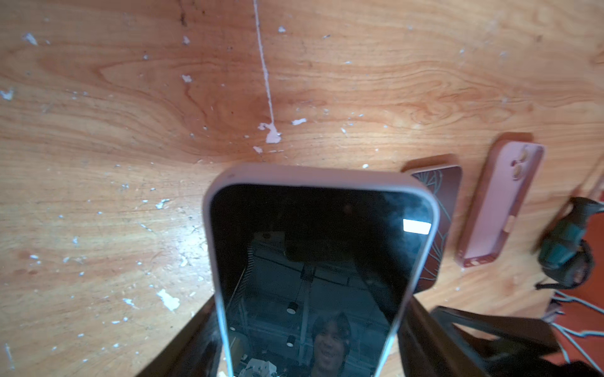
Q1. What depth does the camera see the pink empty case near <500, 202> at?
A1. 25.6 centimetres

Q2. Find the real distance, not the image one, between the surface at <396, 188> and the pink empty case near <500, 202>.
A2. 28.5 centimetres

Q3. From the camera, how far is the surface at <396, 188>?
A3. 6.2 centimetres

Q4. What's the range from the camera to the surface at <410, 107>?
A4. 17.8 centimetres

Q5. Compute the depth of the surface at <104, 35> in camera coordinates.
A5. 10.6 centimetres

